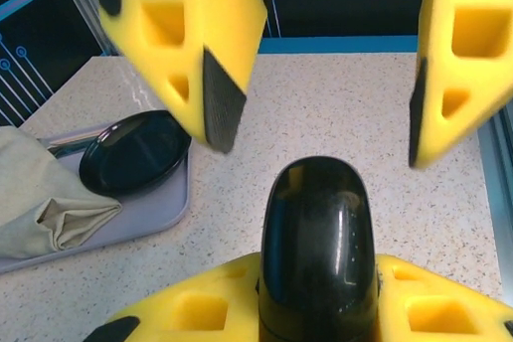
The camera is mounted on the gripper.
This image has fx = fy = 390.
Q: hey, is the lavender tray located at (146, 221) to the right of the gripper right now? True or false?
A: False.
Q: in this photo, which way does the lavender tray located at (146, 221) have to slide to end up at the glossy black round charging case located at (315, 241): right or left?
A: right
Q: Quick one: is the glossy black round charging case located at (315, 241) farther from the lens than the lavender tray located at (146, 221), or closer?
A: closer
